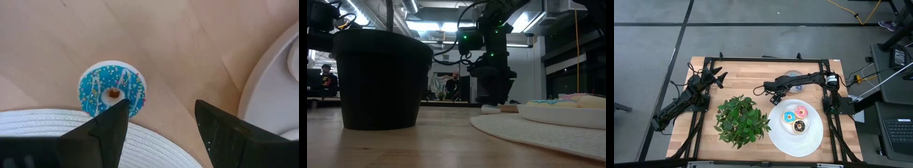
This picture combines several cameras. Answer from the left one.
[request] Relative to the hand, does the light blue donut at (112, 92) fall on the left or right?
[A] left
[B] right
[reply] [A]
